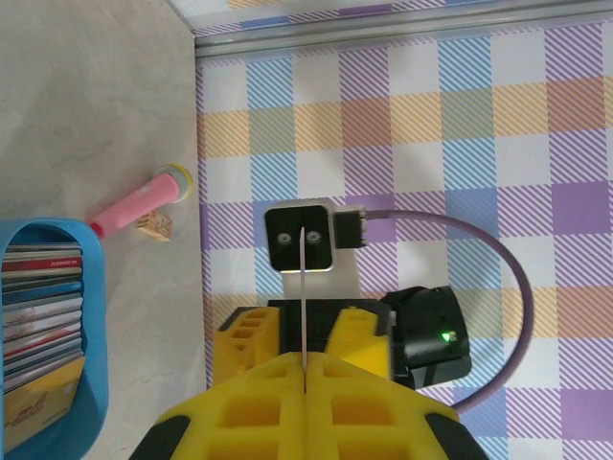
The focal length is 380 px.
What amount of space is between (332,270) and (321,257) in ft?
0.037

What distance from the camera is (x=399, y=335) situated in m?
0.283

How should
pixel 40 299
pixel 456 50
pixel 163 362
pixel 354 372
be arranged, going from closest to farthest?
pixel 354 372
pixel 40 299
pixel 163 362
pixel 456 50

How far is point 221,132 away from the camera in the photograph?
2.387 ft

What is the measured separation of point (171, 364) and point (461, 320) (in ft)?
1.371

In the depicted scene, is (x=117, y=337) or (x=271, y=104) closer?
(x=117, y=337)

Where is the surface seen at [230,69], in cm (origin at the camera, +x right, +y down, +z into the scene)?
(-13.6, -31.2, 72.3)

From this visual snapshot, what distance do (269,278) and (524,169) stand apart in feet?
1.624

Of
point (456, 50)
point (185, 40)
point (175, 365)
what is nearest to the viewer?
point (175, 365)

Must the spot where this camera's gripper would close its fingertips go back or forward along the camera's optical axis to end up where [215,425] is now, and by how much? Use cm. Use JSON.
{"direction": "back", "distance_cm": 3.2}

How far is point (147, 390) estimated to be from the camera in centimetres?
47.1

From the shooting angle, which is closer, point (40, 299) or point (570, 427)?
point (40, 299)

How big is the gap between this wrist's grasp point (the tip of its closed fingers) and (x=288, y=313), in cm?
13.7

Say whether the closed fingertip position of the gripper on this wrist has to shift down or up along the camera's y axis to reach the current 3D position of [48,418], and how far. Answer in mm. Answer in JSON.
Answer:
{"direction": "down", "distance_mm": 116}

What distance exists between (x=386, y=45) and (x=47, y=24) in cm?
53.8

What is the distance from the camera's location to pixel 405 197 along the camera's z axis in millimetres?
680

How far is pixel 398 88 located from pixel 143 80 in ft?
1.421

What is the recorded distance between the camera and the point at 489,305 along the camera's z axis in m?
0.661

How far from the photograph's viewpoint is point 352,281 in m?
0.231

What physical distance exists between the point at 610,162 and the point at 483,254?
260 millimetres

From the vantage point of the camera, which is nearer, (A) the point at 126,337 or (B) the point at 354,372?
(B) the point at 354,372

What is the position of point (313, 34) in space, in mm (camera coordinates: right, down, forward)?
(23, -354, 671)

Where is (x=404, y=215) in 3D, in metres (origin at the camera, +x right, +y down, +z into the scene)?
(0.183, -0.028, 0.665)

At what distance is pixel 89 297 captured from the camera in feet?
1.077

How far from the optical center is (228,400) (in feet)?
0.226

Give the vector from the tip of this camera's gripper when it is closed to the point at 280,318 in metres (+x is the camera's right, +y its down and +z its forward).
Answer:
(-0.013, 0.016, 0.129)

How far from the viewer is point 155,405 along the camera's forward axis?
1.600 ft
